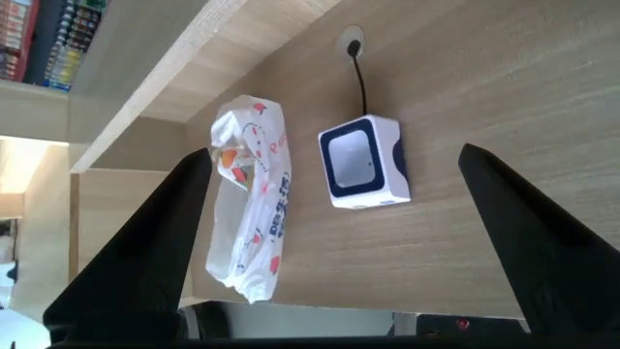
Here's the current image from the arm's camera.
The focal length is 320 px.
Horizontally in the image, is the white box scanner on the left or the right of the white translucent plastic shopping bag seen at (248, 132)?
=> right
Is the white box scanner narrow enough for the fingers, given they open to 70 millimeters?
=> no
